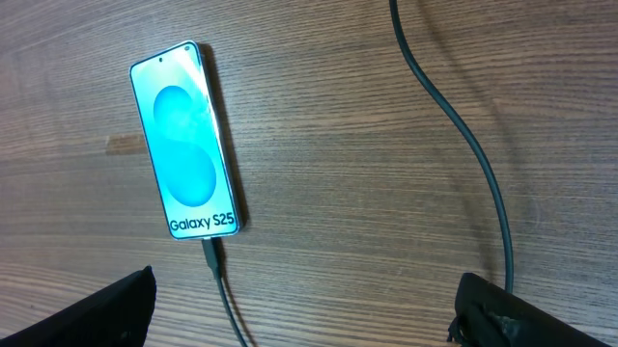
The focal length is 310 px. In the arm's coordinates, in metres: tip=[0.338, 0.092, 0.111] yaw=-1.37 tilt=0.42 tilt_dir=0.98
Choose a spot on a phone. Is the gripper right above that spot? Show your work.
Phone: at (172, 93)
Where the gripper would land: (360, 201)
Error right in the image ≈ -0.143 m
Error up in the image ≈ 0.075 m
Image right, in the arm's axes = (cos(yaw), sin(yaw)) = (cos(-1.37), sin(-1.37)) = (0.199, -0.980)
Image up, in the arm's axes = (-sin(yaw), cos(yaw)) = (0.980, 0.199)
Move = error right × image right + error up × image up = -0.143 × (0.199, -0.980) + 0.075 × (0.980, 0.199) = (0.045, 0.155) m
Goal = tip + move = (0.338, 0.092) + (0.045, 0.155) = (0.383, 0.247) m
Distance to move = √(0.045² + 0.155²) = 0.161 m
Lined up (within 0.02 m)? 0.161 ≥ 0.02, so no
